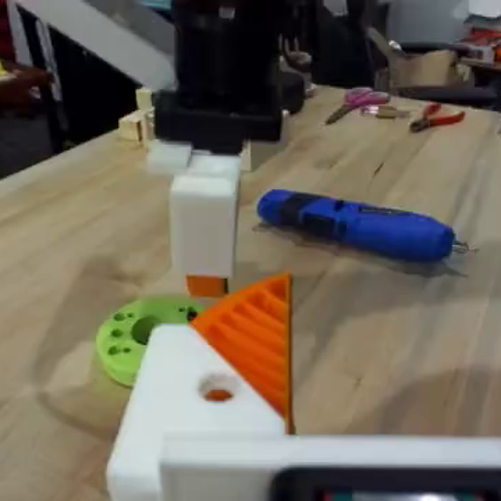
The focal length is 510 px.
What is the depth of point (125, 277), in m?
0.48
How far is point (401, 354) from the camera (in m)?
0.40
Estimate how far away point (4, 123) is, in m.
3.39
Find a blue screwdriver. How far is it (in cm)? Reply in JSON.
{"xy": [404, 235], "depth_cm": 48.2}
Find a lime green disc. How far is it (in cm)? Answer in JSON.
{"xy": [125, 329], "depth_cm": 39.0}
